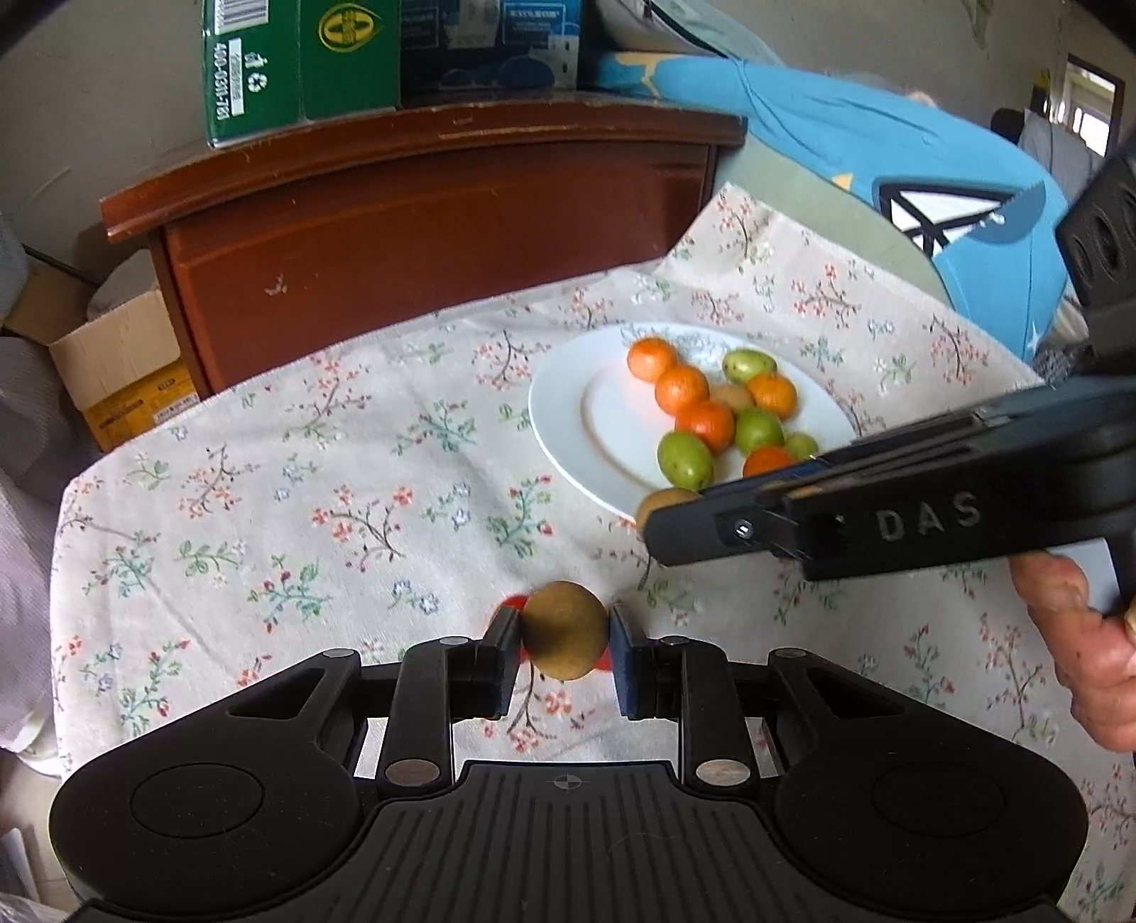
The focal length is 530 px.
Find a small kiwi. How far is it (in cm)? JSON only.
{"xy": [561, 616], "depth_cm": 14.2}
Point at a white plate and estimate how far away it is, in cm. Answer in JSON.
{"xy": [601, 424], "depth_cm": 30.0}
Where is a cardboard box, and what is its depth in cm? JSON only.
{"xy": [270, 82], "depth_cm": 18.4}
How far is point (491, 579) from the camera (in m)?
0.229
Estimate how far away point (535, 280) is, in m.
0.394
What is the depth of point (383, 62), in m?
0.208
